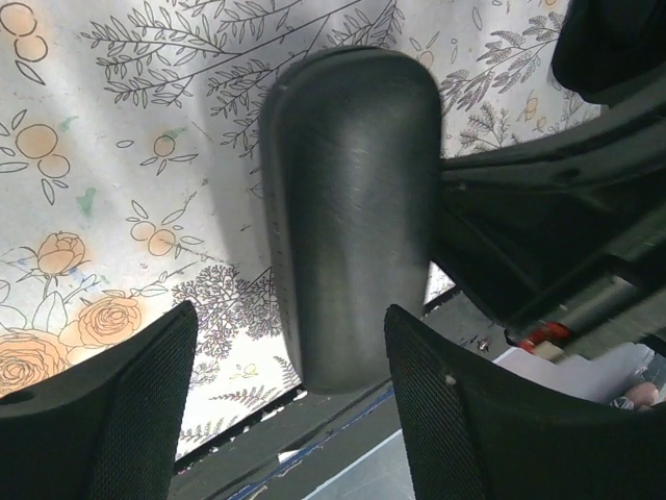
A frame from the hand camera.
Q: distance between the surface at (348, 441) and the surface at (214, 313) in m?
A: ~0.190 metres
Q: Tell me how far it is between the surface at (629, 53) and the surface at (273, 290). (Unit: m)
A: ~0.243 metres
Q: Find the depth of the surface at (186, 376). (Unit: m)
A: ~0.131 metres
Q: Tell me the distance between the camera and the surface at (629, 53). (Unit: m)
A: ~0.268 metres
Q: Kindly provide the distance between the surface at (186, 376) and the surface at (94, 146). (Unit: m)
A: ~0.089 metres
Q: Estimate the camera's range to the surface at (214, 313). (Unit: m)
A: ~0.221 metres
